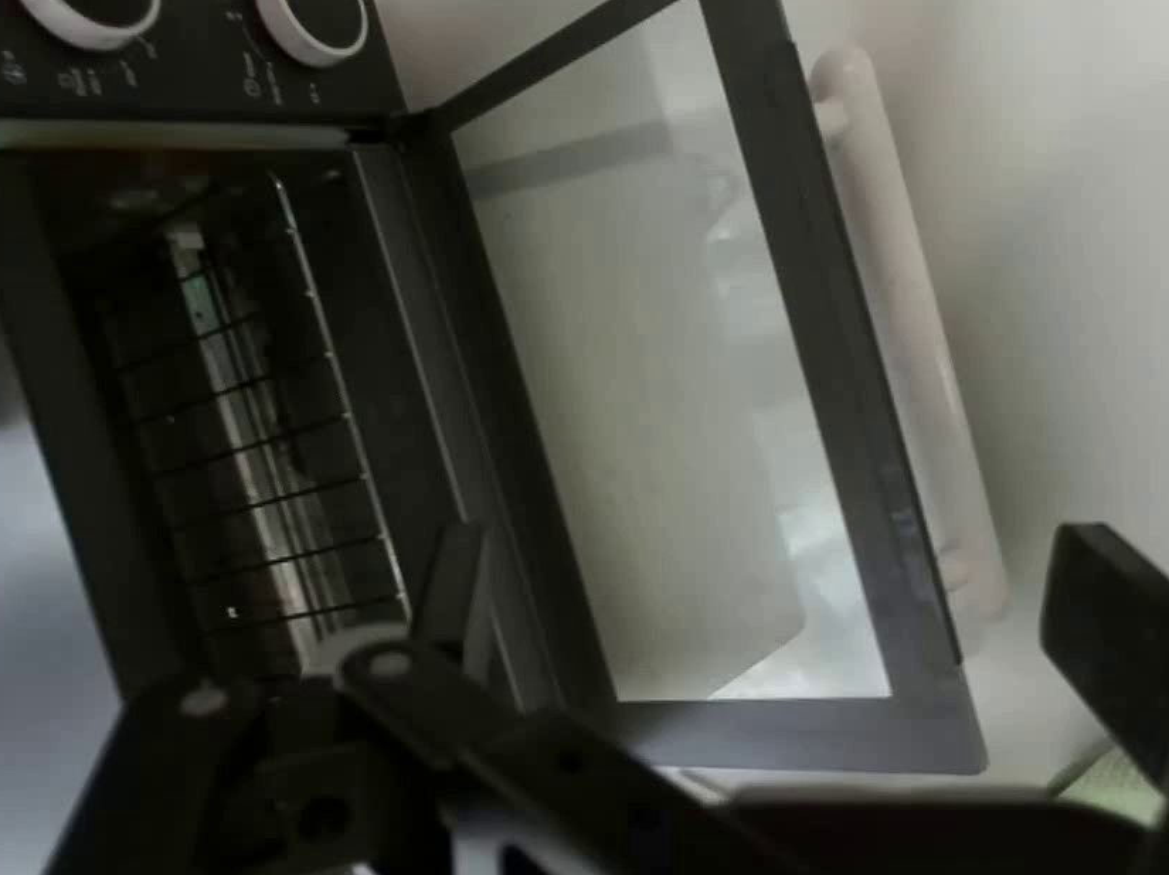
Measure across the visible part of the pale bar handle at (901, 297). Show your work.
Real size ≈ 20.2 cm
Opposite edges: (835, 51), (988, 622)
Size in pixels = √((988 − 835)² + (622 − 51)²) = 591 px
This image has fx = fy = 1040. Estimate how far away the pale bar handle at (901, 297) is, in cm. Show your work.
Distance from the camera = focal length × real size ÷ size in pixels = 1040 × 20.2 ÷ 591 = 35.5 cm
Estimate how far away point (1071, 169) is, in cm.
35.3
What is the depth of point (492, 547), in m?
0.44
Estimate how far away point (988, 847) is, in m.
0.09
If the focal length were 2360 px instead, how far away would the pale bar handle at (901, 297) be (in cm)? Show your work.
Distance from the camera = focal length × real size ÷ size in pixels = 2360 × 20.2 ÷ 591 = 80.7 cm
